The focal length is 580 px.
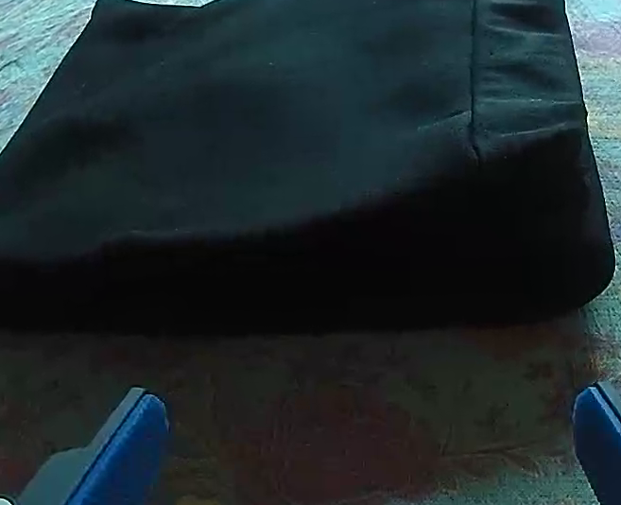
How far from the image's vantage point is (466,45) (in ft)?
0.687

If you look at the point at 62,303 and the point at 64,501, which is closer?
the point at 64,501

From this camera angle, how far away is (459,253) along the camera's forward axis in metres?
0.175

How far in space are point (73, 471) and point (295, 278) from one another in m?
0.110

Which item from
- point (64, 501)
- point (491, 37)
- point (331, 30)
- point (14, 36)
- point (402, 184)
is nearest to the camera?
point (64, 501)

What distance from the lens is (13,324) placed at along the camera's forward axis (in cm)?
24.7

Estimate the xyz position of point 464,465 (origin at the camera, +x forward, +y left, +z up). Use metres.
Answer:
(0.168, -0.047, -0.067)

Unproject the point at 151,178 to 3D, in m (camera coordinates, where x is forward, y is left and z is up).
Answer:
(0.219, 0.062, 0.028)

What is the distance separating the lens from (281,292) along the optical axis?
19.6cm

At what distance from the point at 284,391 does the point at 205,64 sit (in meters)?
0.149

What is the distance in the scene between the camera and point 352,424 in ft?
0.618

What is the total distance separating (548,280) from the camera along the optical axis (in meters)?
0.177

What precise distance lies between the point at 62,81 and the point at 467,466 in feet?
0.966

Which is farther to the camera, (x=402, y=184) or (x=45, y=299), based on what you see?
(x=45, y=299)

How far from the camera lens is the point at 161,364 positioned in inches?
8.88

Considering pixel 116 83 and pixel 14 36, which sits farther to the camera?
pixel 14 36

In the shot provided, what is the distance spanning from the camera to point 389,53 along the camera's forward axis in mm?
221

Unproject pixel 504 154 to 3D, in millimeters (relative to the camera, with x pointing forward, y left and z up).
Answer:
(165, -57, 29)

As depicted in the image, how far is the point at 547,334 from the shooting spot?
0.624 feet

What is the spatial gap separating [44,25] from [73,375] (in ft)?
1.702

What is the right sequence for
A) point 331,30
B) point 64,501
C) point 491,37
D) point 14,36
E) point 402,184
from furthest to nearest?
point 14,36, point 331,30, point 491,37, point 402,184, point 64,501

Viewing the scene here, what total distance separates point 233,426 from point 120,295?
64 millimetres

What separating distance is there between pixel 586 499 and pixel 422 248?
93 millimetres
